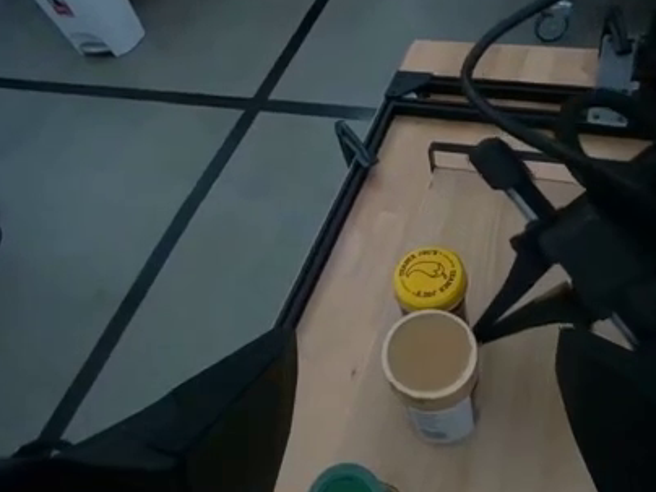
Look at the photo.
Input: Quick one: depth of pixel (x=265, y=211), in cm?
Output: 188.3 centimetres
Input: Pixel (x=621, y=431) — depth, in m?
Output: 0.078 metres
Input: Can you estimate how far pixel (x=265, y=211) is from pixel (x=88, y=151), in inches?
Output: 37.9 inches
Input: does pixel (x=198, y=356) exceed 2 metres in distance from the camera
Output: nope
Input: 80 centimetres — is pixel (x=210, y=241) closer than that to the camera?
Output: nope
